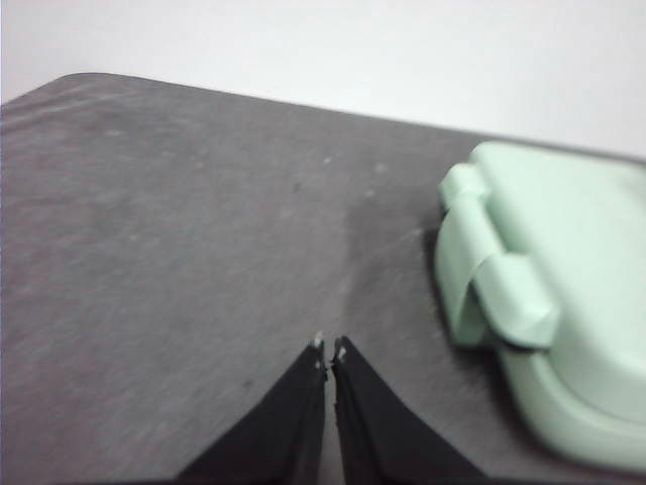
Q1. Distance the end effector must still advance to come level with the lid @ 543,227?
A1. 0.154 m

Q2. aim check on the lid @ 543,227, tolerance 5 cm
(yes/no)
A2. no

